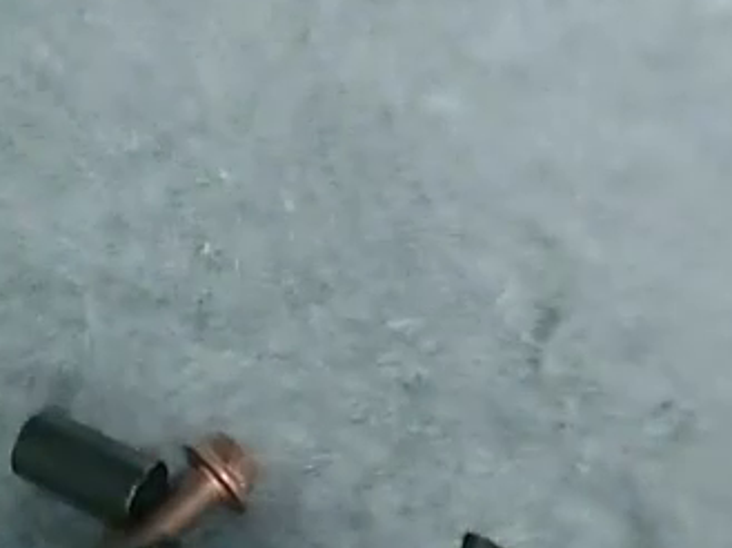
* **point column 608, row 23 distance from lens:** 36.3 centimetres.
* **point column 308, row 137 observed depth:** 32.3 centimetres.
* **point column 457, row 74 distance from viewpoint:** 34.5 centimetres.
